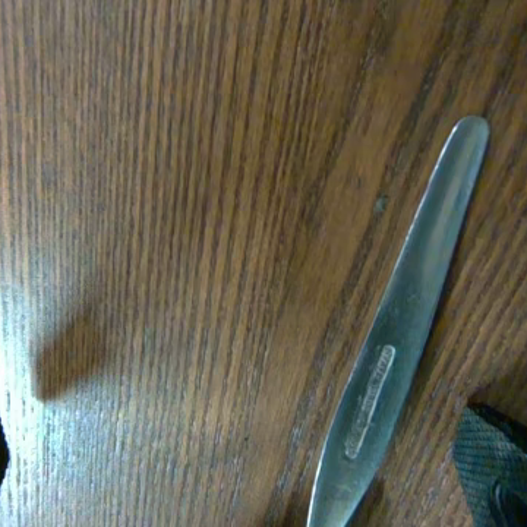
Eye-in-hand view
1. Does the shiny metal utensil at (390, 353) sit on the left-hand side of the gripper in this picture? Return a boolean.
False
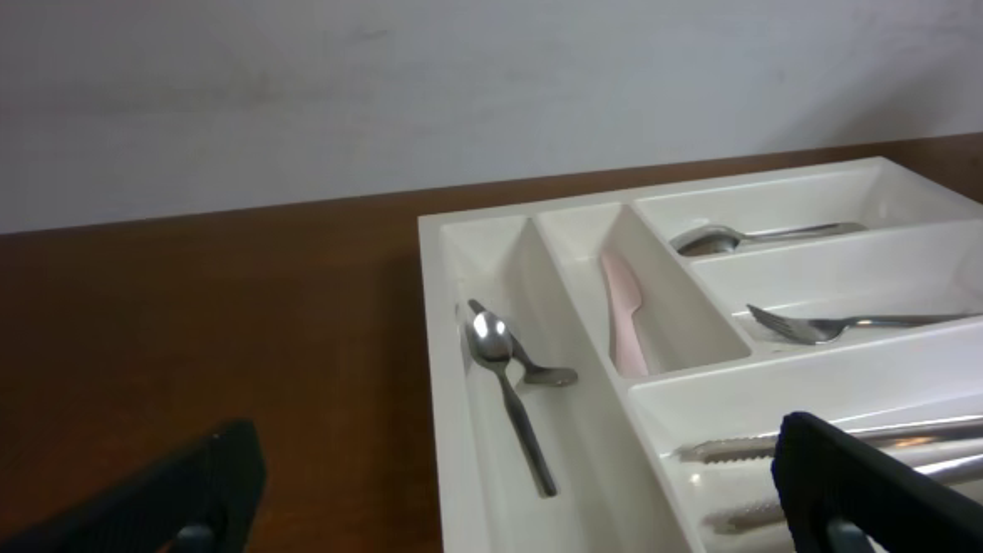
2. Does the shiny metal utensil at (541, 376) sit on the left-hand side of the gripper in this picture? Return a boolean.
False
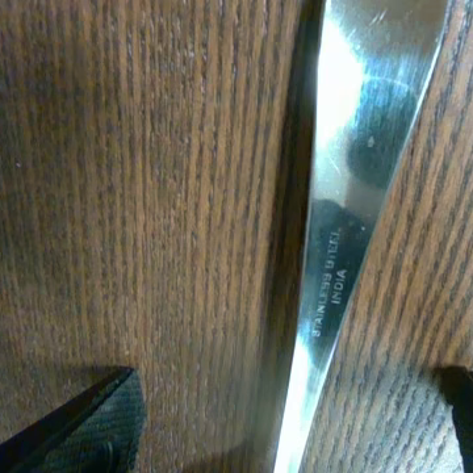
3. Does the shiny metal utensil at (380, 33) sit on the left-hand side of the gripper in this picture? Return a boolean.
False
